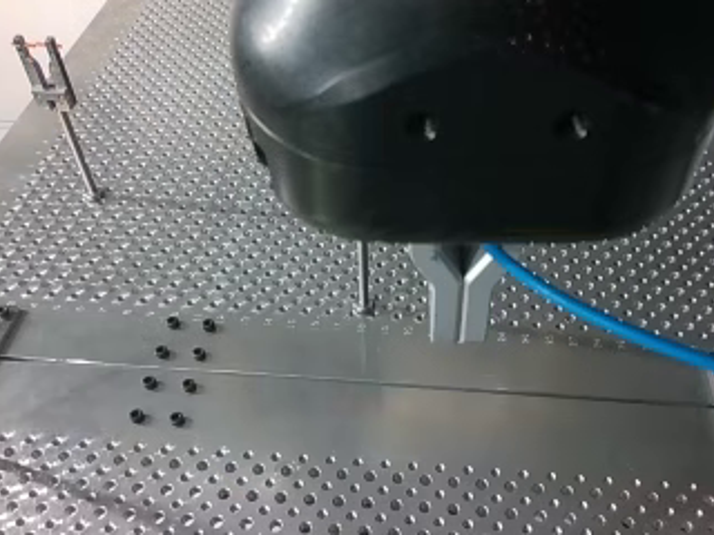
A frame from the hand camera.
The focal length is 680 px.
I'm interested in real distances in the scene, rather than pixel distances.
Work out how far the point at 666,244 is from the point at 175,400.
Answer:
That's roughly 18.4 inches.
Quick one: depth of the point at 110,458?
Answer:
It's about 19.7 inches away.
If I'm looking through this camera, how far away is the point at 175,400?
Answer:
Approximately 21.0 inches.
Would you say the point at 666,244 is behind the point at 92,96, depth-wise, from the camera's view? Reply YES or NO.
Answer:
NO
How far from the camera would you say the point at 139,90 is?
Answer:
About 32.8 inches from the camera.
The point at 139,90 to the point at 92,96, how far?
Answer:
That's roughly 2.1 inches.
Any idea how far the point at 110,458 is from the point at 155,333?
Answer:
They're about 4.5 inches apart.
